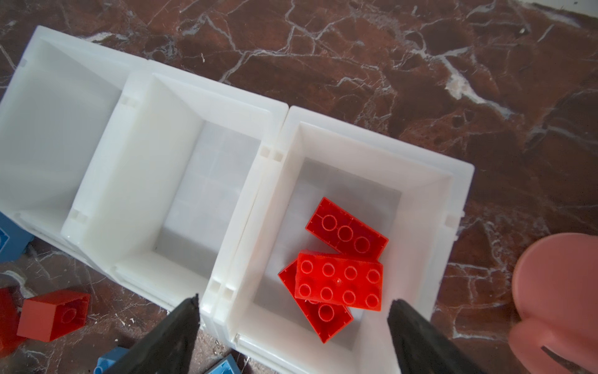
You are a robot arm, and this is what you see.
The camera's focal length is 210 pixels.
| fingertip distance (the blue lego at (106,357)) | 234 mm. |
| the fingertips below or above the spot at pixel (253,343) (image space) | Above. |
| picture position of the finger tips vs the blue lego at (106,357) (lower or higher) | Higher. |
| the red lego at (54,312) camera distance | 203 mm. |
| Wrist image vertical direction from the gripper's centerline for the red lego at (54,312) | Down. |
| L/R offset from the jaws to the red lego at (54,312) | 227 mm left. |
